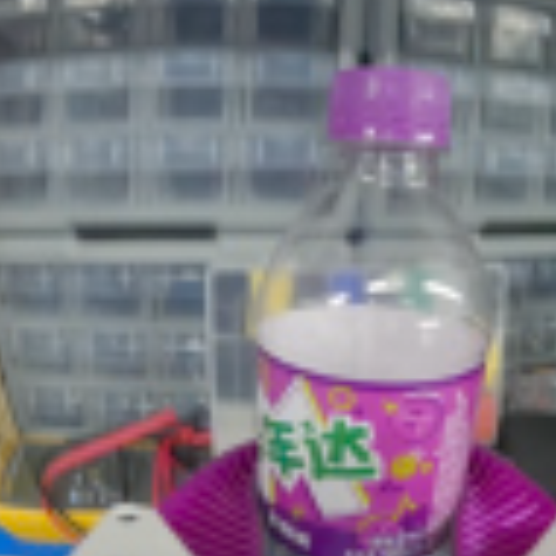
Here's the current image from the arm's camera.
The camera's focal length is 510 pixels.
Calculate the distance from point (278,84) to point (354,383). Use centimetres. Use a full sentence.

The direct distance between point (278,84) and point (354,383) works out to 25.8 centimetres.

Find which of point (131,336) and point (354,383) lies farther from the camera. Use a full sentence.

Of point (131,336) and point (354,383), the one farther from the camera is point (131,336).

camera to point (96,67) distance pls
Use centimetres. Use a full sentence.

The range from the camera to point (96,67) is 29.4 centimetres.

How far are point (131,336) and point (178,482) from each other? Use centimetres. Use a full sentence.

The distance separating point (131,336) and point (178,482) is roughly 11.0 centimetres.

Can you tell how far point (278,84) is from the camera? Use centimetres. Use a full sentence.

Measured from the camera, point (278,84) is 30.7 centimetres away.

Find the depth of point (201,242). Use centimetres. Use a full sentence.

The distance between the camera and point (201,242) comes out to 33.9 centimetres.

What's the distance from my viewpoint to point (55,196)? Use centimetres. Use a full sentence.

The distance from the camera to point (55,196) is 32.1 centimetres.

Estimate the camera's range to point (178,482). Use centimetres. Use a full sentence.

Relative to the camera, point (178,482) sits at a depth of 31.6 centimetres.

